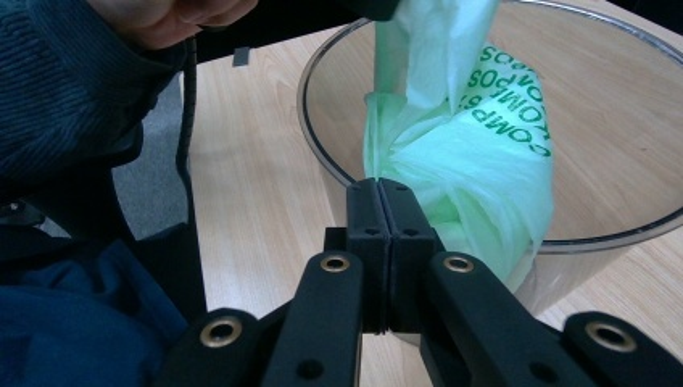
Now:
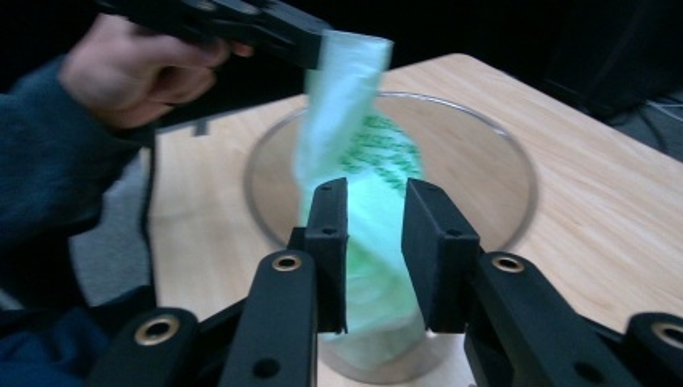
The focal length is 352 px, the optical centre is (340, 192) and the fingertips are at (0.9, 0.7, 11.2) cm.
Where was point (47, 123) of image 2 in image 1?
[64, 35]
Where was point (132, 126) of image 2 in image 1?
[161, 47]
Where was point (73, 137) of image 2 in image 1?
[95, 54]
